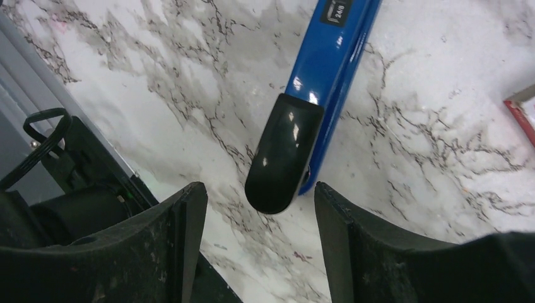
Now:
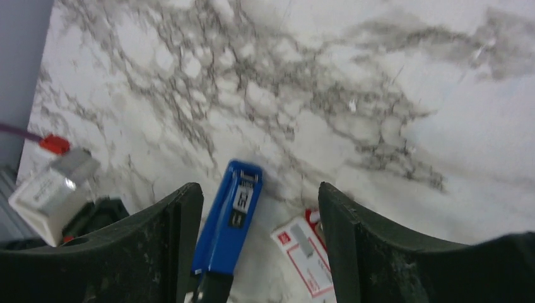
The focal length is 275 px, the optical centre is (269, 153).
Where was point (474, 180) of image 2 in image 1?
out of view
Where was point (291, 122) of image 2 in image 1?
out of view
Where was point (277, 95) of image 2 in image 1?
out of view
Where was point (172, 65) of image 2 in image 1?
out of view
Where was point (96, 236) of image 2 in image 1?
on the gripper
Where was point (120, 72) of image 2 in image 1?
out of view
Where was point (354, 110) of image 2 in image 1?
out of view
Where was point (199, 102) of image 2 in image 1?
out of view
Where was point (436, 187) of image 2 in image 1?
out of view
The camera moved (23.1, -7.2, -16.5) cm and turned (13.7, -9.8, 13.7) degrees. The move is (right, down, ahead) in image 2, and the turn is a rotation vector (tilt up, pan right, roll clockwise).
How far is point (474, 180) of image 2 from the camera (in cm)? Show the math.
Match in image 1: out of view, so can't triangulate
Depth ≈ 18.5 cm
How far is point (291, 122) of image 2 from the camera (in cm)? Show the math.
Match in image 1: out of view, so can't triangulate
Depth ≈ 24.3 cm
